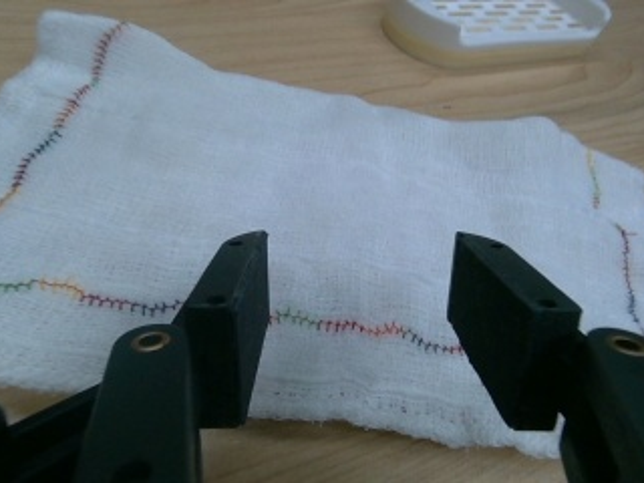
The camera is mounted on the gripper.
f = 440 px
**is the spot at pixel (550, 457) further away than 6 cm from cam**
yes

**is the spot at pixel (314, 168) further away than 41 cm from cam**
no

**is the spot at pixel (166, 292) further away than 30 cm from cam**
no

